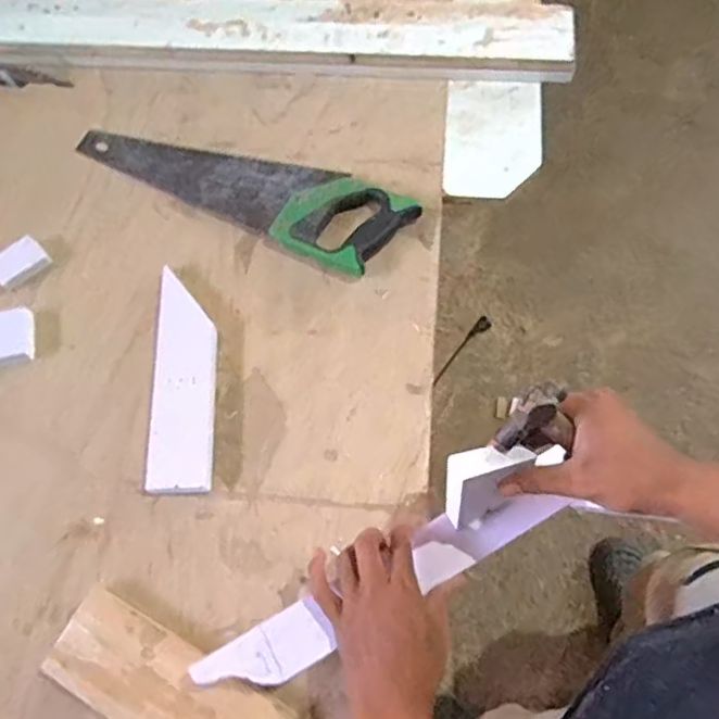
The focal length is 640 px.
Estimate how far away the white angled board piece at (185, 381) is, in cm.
68.9
